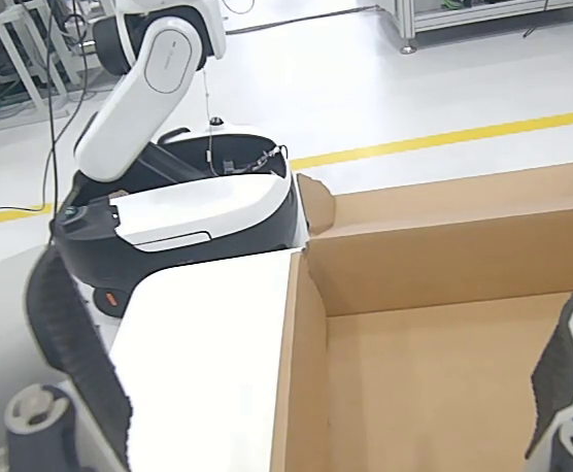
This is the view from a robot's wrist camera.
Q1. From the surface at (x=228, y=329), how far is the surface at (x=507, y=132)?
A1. 1.914 m

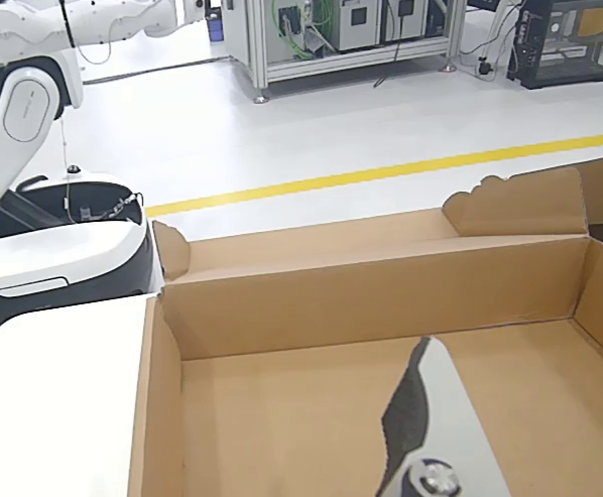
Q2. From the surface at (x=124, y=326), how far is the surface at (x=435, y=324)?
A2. 0.250 m

